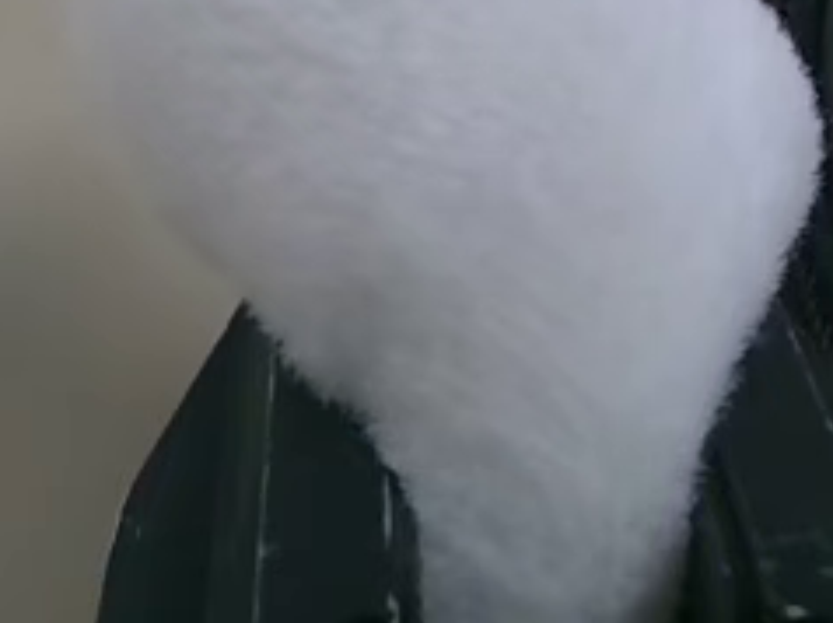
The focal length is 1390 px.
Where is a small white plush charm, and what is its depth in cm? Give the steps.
Location: (481, 127)
Edge pixels: (298, 367), (816, 120)
Size in pixels = √((816 - 298)² + (367 - 120)²) = 574 px
Actual size ≈ 3.0 cm
Distance = focal length × actual size / size in pixels = 1390 × 3.0 / 574 = 7.3 cm
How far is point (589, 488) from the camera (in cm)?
6.3
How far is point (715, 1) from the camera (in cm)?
7.3
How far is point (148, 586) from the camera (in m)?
0.061
